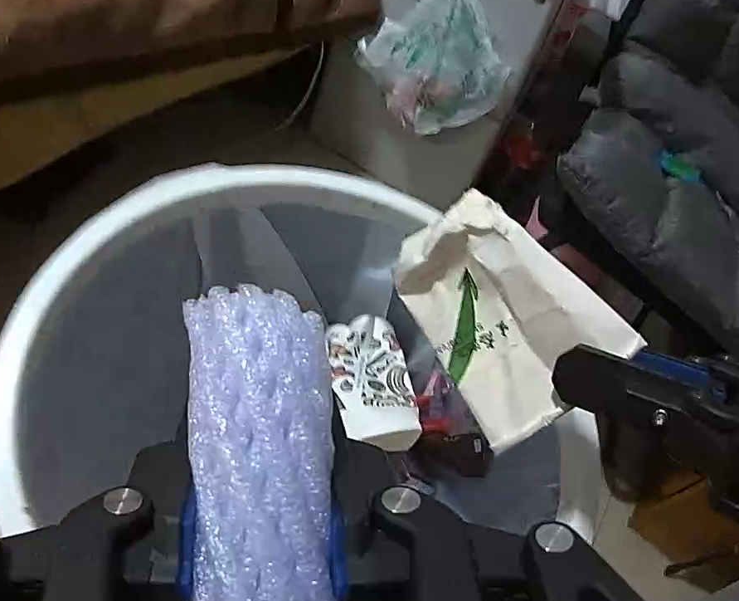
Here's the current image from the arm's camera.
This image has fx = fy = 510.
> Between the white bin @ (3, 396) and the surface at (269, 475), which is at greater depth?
white bin @ (3, 396)
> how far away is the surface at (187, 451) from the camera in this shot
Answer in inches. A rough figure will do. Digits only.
4
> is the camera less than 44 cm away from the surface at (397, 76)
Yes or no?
no
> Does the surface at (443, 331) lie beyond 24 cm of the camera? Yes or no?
no
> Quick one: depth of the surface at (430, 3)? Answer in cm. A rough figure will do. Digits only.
75
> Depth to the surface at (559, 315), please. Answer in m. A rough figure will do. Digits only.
0.15
